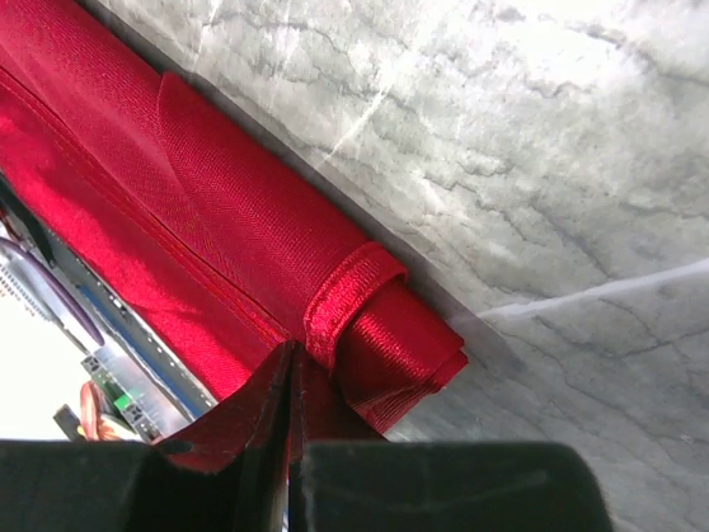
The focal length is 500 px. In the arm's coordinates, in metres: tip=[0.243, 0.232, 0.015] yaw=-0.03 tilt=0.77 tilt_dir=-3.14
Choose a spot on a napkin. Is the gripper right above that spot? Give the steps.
Napkin: at (214, 208)
Going straight down, the gripper lands at: (307, 344)
Error right in the picture ≈ -0.015 m
Error up in the picture ≈ 0.054 m
Picture right, in the arm's axes = (cos(yaw), sin(yaw)) = (cos(-0.03), sin(-0.03)) = (1.000, -0.030)
Picture up, in the arm's axes = (-sin(yaw), cos(yaw)) = (0.030, 1.000)
Move = error right × picture right + error up × picture up = -0.015 × (1.000, -0.030) + 0.054 × (0.030, 1.000) = (-0.013, 0.054) m
Goal = tip + move = (0.243, 0.232) + (-0.013, 0.054) = (0.230, 0.286) m
Distance to move = √((-0.013)² + 0.054²) = 0.056 m
Lined up (within 0.02 m)? 0.056 ≥ 0.02, so no
